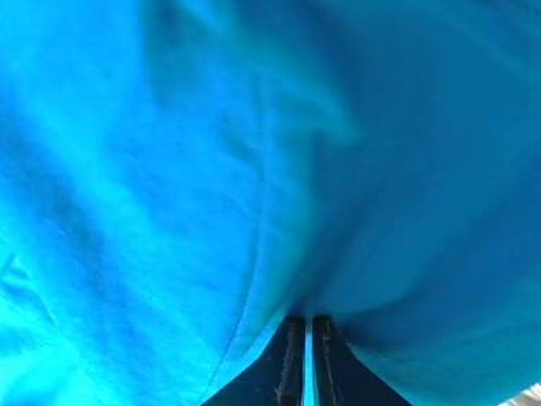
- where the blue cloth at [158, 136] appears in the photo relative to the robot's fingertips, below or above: above
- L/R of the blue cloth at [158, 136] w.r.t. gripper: left
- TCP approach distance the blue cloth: 1.9 cm
